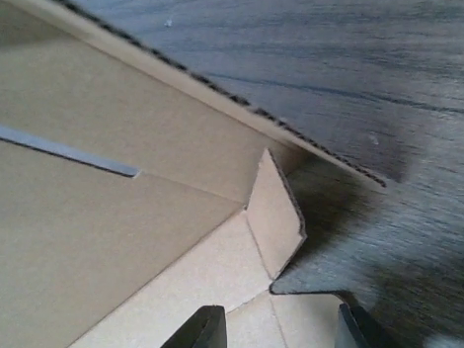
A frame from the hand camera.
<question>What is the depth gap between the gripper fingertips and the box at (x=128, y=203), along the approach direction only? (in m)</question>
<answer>Looks like 0.030 m.</answer>
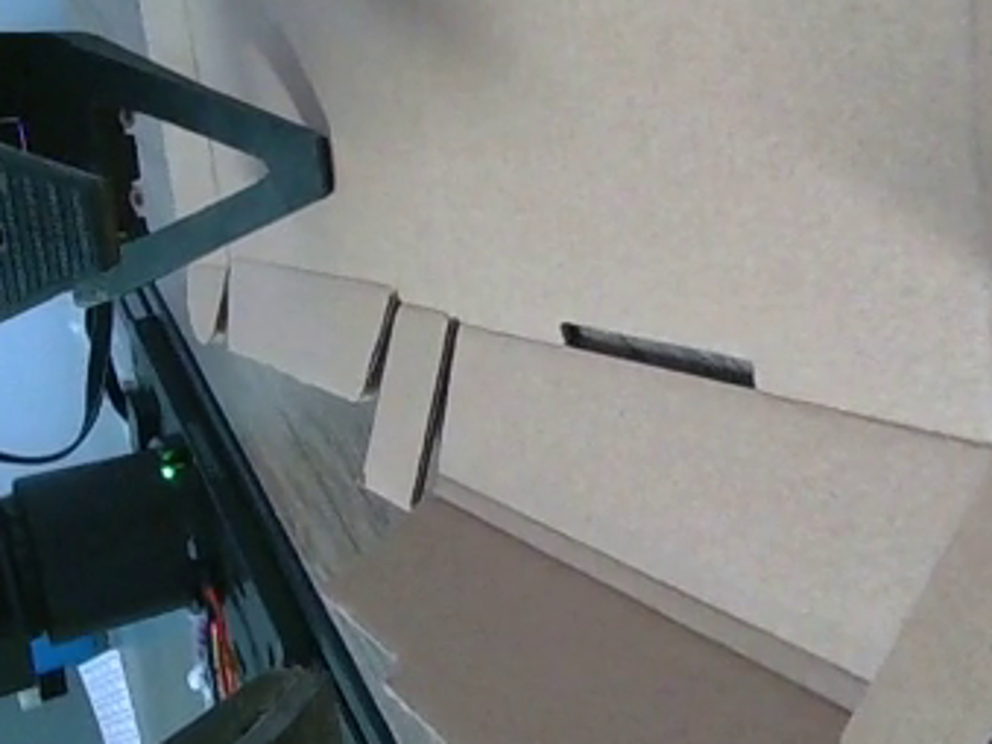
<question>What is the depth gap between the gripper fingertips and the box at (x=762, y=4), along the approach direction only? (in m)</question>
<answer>Looks like 0.073 m.</answer>
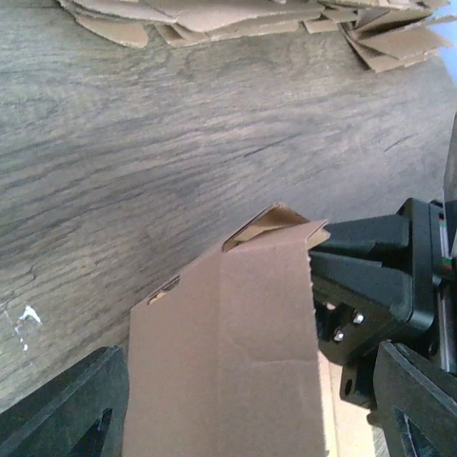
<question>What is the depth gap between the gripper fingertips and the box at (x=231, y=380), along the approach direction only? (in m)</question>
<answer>Looks like 0.015 m.</answer>
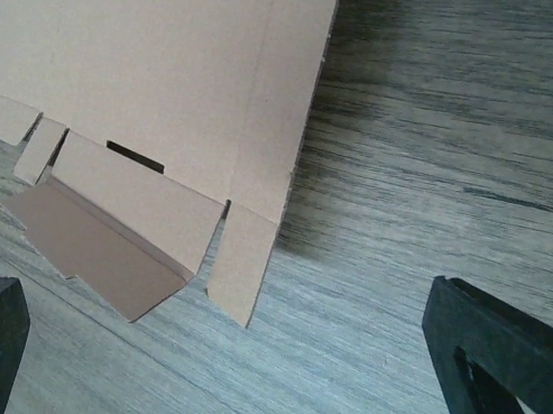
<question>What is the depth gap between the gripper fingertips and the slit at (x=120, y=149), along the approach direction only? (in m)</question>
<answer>Looks like 0.132 m.</answer>
